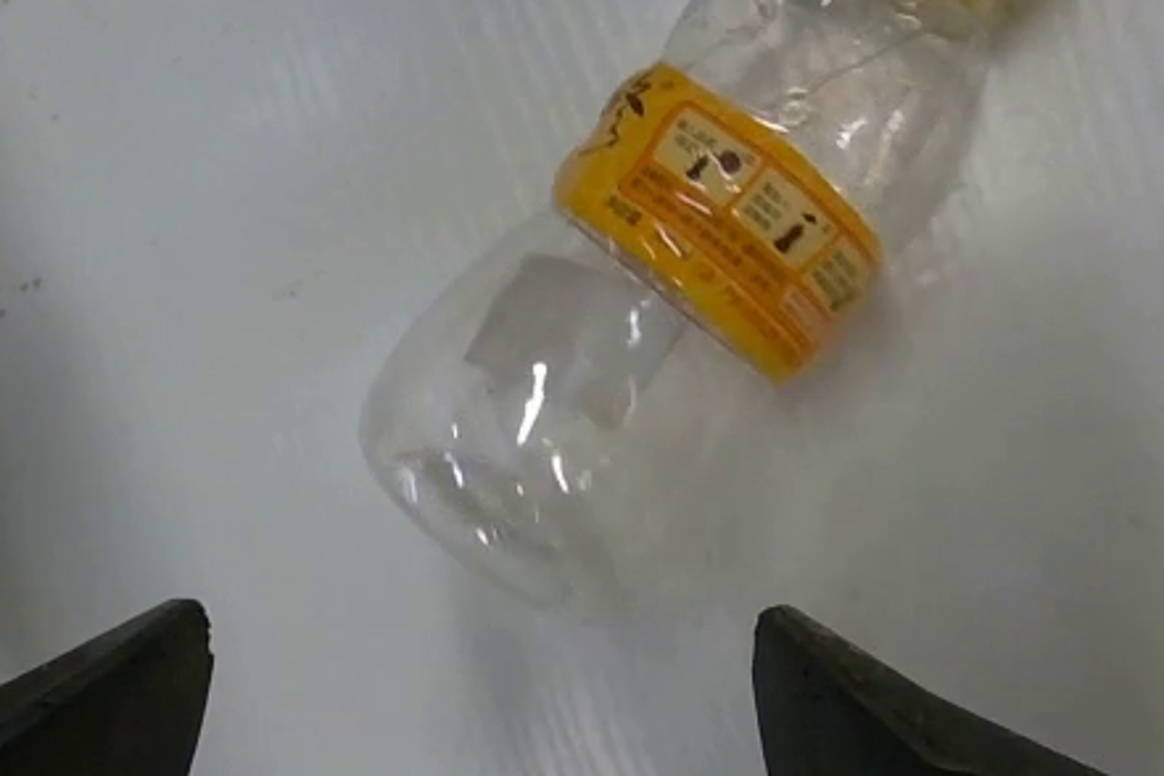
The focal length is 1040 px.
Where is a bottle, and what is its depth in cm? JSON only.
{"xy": [560, 415], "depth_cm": 23.0}
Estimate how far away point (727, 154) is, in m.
0.159
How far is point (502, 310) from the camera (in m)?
0.230
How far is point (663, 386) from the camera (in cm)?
22.1
